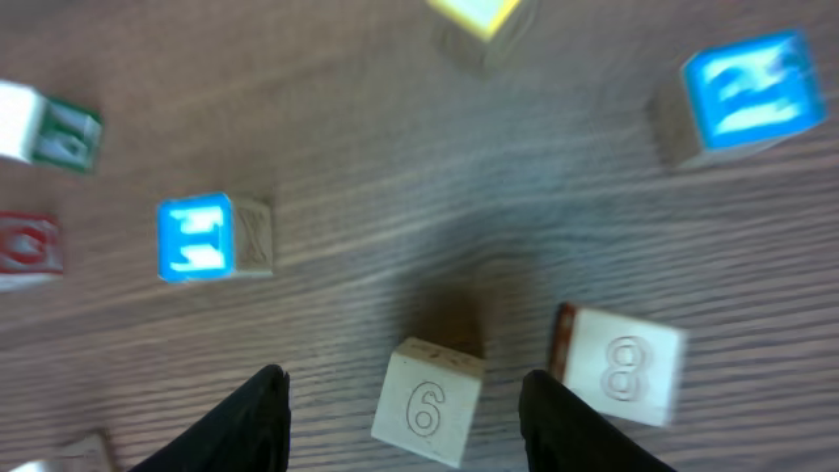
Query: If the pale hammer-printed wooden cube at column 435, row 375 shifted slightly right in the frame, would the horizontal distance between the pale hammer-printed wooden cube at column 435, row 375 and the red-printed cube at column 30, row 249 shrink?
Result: No.
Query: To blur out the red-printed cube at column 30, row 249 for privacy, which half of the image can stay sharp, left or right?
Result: Right.
